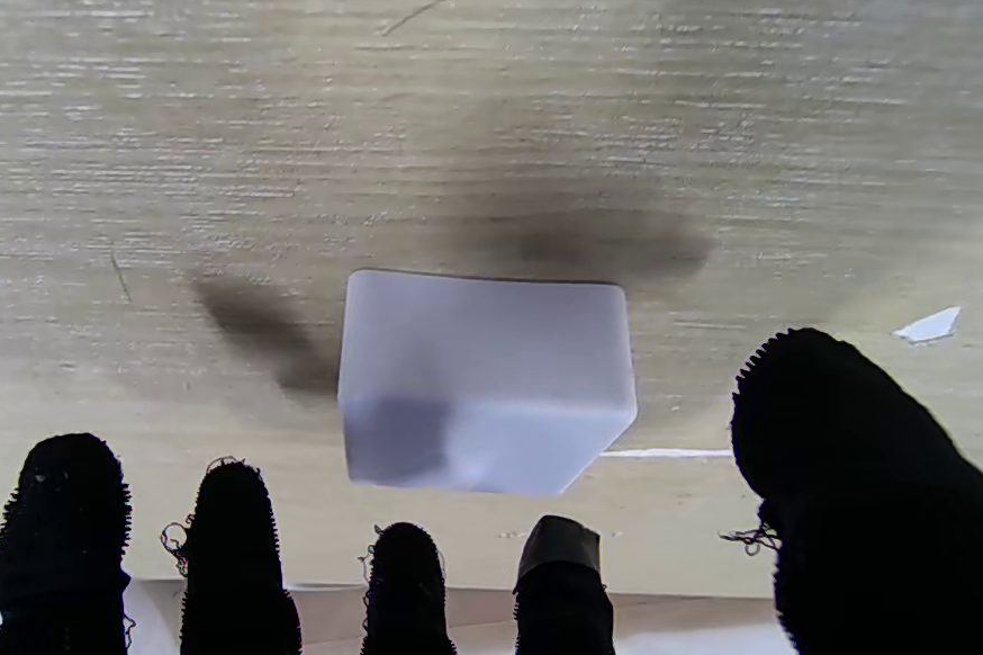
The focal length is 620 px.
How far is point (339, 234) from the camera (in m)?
0.117
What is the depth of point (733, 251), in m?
0.118
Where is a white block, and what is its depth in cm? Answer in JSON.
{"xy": [485, 375], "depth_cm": 11.8}
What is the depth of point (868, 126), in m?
0.090
